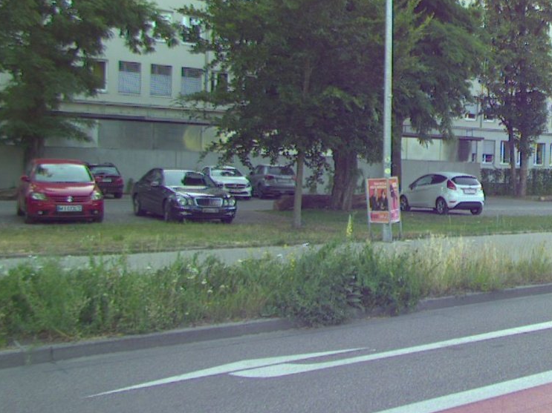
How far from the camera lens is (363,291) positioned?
8631 mm

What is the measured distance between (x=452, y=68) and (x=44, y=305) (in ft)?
59.1

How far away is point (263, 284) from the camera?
868cm

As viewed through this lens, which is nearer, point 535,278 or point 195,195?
point 535,278

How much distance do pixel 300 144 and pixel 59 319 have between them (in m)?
9.47

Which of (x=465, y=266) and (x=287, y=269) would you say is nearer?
(x=287, y=269)

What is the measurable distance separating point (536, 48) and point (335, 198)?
66.3ft

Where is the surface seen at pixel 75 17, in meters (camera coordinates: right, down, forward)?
(-8.69, -8.20, 35.61)

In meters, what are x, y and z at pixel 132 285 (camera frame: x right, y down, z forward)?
(-1.36, 0.74, 7.80)

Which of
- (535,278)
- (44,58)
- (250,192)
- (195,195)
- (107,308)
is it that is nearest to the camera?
(107,308)

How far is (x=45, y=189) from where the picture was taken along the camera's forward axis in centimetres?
1961

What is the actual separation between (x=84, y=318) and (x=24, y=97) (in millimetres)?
26110

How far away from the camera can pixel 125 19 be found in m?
35.3

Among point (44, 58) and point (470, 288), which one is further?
point (44, 58)

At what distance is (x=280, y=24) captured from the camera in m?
17.2

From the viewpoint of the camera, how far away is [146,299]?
7938 millimetres

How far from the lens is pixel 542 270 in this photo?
10.2m

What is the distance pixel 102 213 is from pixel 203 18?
26.0ft

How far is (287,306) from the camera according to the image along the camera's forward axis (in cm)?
815

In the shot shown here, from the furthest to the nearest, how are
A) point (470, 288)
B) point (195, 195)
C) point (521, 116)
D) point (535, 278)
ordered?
point (521, 116) > point (195, 195) > point (535, 278) > point (470, 288)

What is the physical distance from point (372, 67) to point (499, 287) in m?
8.00

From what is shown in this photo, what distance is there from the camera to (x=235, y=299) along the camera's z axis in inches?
320

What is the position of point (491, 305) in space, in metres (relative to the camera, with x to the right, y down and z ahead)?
(2.63, 1.18, 8.78)
